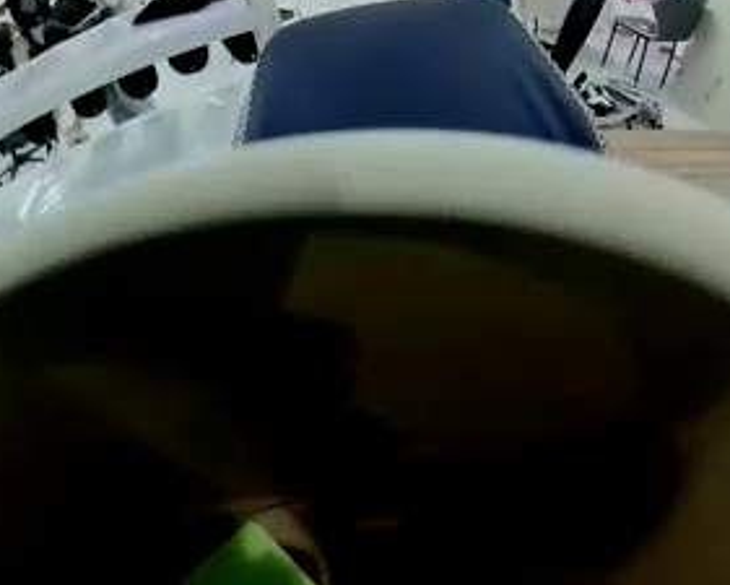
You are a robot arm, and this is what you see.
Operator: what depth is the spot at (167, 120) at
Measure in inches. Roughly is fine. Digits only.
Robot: 49
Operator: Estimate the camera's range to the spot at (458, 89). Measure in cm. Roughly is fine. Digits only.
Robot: 44
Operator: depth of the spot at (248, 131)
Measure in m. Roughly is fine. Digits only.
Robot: 0.42
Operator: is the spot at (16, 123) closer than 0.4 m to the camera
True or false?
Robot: false
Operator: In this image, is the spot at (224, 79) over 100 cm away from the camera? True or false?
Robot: true
